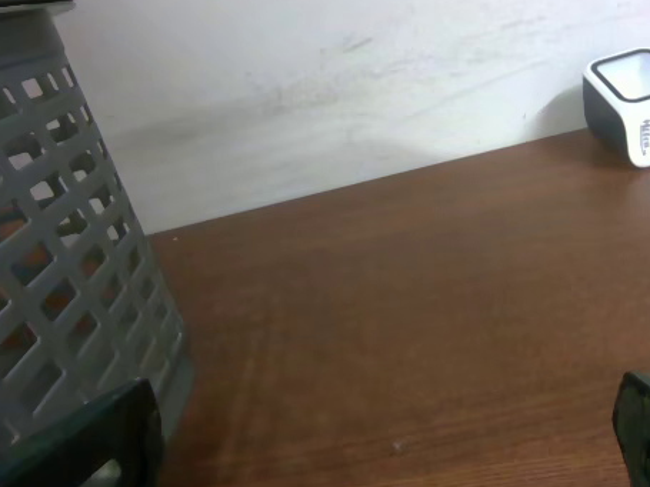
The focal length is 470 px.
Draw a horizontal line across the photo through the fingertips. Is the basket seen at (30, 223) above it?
yes
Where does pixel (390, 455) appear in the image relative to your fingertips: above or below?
below
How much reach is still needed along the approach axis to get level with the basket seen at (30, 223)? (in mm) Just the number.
135
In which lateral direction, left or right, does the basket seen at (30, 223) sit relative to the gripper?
left
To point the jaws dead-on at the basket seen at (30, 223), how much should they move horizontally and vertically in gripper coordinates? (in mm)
177 to the left, 21 down
